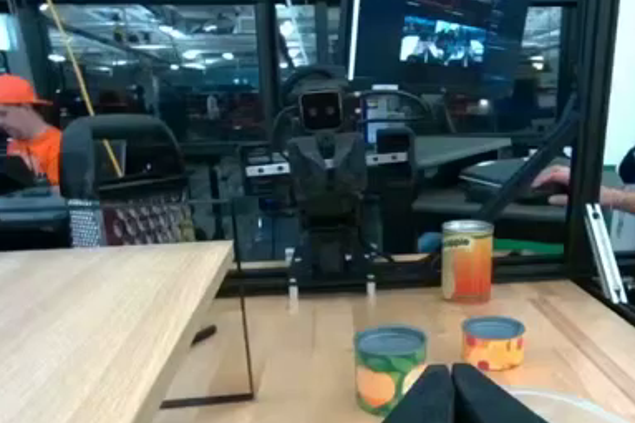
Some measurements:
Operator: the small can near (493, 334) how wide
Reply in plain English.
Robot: The width across the small can near (493, 334) works out to 5.8 cm.
